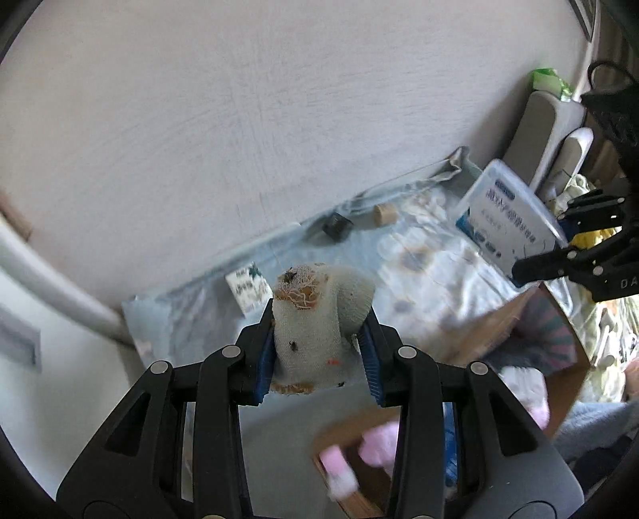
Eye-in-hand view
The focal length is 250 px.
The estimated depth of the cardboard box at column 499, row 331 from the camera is 19.8 cm.
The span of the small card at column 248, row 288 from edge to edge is 5.1 cm.
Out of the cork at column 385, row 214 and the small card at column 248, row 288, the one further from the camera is the cork.
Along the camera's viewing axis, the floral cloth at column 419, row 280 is 35.2 cm out.
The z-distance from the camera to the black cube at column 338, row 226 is 38.8 cm.
